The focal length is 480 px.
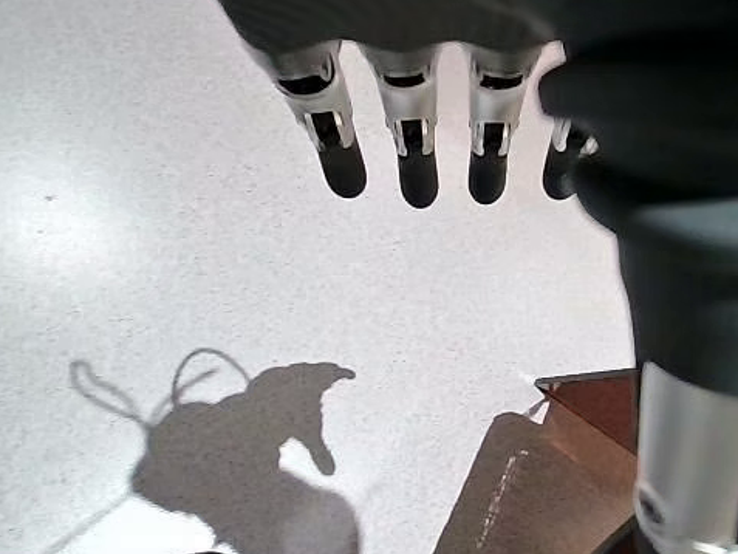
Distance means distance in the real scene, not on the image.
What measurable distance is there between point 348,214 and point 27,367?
1.249 ft

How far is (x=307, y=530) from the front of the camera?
50.4 centimetres

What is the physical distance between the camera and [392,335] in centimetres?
61.5

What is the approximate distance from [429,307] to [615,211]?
0.592 metres

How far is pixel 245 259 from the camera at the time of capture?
599 millimetres

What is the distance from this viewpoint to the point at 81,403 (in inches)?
19.69

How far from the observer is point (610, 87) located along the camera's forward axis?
53 mm

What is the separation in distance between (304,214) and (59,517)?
0.404 m

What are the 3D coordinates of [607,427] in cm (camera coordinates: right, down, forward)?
(33.3, 21.1, 62.9)

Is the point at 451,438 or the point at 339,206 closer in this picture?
the point at 451,438

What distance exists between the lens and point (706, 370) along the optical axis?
0.059 metres

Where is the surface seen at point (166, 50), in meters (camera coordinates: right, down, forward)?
(-0.248, -0.279, 0.677)

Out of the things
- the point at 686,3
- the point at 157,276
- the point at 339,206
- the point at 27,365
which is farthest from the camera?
the point at 339,206

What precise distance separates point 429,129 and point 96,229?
503 millimetres

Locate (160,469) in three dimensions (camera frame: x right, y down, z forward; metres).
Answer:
(-0.206, 0.193, 0.494)

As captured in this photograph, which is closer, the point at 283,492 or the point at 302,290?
the point at 283,492

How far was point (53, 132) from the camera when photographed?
59.7 cm

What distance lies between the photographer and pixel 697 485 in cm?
6.9

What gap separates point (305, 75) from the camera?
0.125 metres

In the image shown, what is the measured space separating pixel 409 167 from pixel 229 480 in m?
0.440

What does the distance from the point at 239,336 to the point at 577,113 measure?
53.8 cm

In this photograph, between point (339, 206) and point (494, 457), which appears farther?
point (339, 206)

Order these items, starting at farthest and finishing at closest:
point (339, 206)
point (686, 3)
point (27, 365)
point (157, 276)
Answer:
1. point (339, 206)
2. point (157, 276)
3. point (27, 365)
4. point (686, 3)
